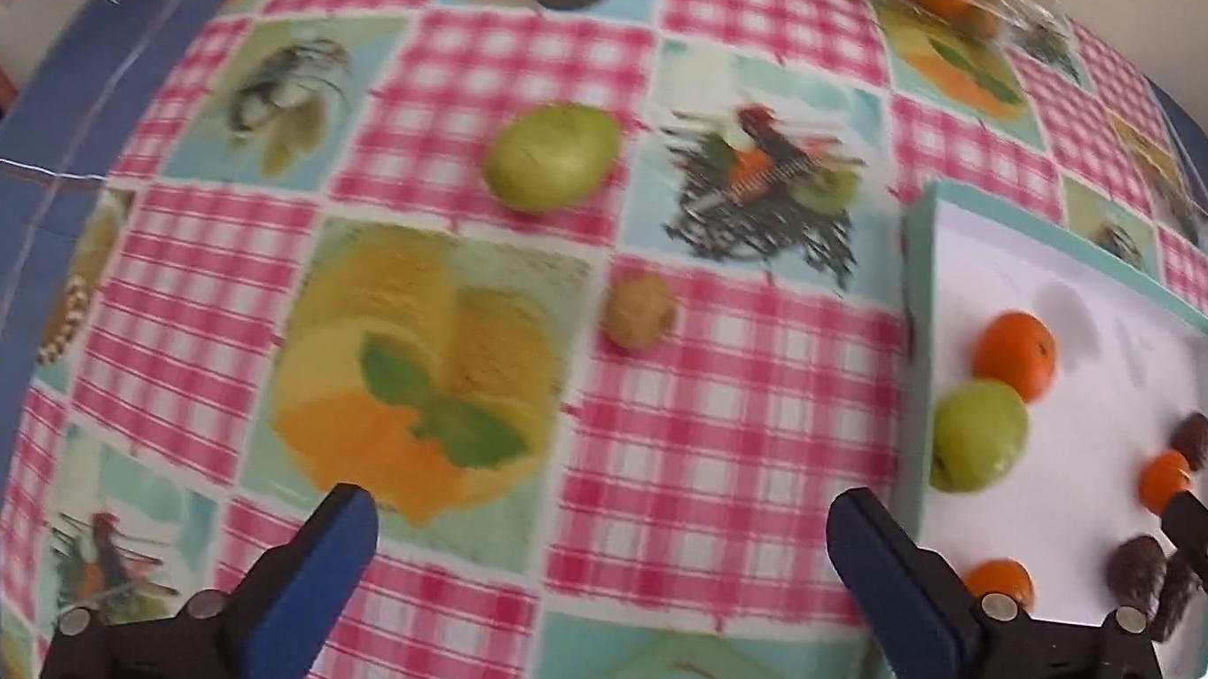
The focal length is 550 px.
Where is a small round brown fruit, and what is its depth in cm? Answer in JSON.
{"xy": [639, 310], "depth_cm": 17.4}
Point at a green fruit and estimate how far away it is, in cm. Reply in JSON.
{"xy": [979, 423], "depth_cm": 14.9}
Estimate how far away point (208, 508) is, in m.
0.16
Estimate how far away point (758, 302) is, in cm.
19.9
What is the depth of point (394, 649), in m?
0.15
